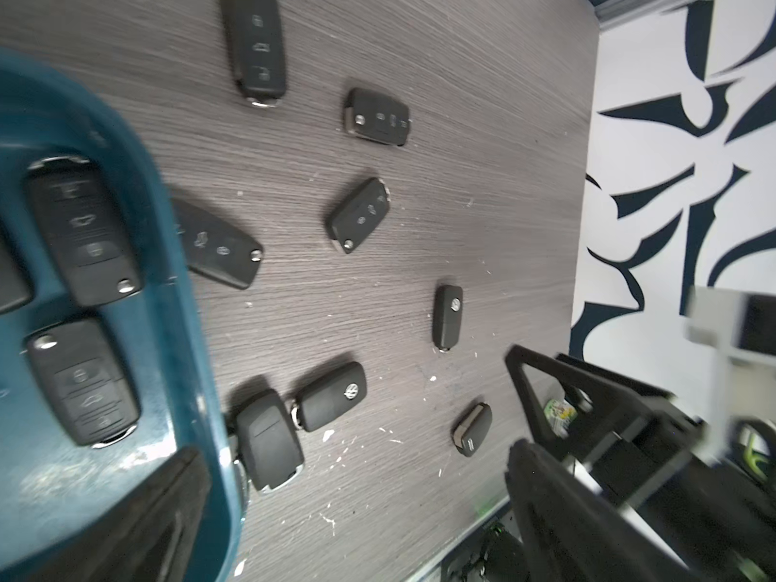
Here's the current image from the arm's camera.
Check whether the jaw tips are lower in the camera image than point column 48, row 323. Yes.
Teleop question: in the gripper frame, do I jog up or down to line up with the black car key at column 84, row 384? Down.
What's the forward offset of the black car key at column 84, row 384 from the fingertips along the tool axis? 60 millimetres.
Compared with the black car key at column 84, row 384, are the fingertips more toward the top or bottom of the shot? Bottom.
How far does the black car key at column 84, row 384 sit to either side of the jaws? 133 millimetres to the left.
